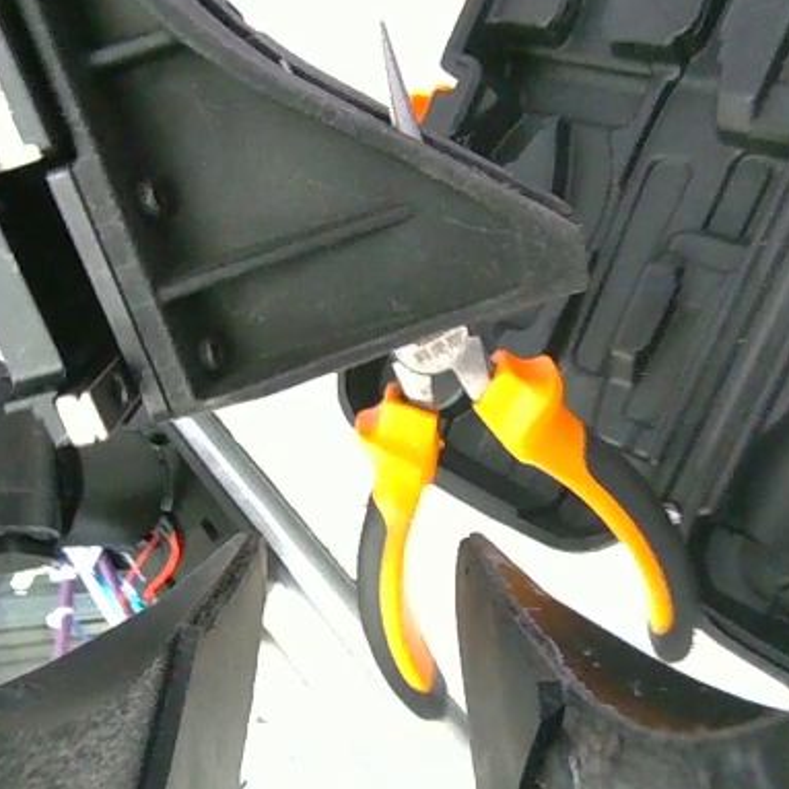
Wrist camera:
Which side of the image, right or left, is farther from the tool case at column 769, row 128?
Left.

With sorted(objs, key=lambda o: o.x), would the tool case at column 769, row 128 appear before or after a detection at the image's centre column?
After.

